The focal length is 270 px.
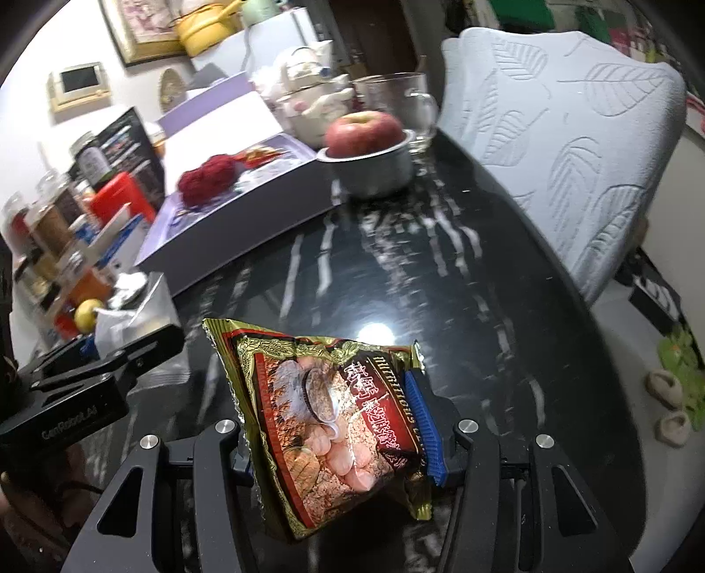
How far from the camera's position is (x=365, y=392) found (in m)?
0.10

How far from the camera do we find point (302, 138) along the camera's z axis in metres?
0.40

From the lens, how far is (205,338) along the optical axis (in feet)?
0.68

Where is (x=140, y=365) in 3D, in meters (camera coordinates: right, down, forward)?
(-0.108, 0.034, 0.109)

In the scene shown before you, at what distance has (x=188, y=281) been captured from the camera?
25.9 centimetres

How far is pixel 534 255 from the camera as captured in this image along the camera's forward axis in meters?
0.17

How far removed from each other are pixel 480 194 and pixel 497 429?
0.21 metres

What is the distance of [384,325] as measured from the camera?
16.8 cm

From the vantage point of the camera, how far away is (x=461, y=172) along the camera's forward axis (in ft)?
0.86

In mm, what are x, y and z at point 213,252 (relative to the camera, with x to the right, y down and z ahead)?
(-137, -50, 252)

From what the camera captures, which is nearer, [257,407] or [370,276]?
[257,407]

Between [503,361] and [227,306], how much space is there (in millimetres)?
215

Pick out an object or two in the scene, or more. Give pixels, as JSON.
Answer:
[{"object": "glass mug", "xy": [397, 105]}]

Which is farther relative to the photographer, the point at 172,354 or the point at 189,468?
the point at 172,354

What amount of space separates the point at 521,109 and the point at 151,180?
0.69m

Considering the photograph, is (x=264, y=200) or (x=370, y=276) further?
(x=264, y=200)

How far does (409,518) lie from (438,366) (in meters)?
0.08

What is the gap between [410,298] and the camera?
175 mm
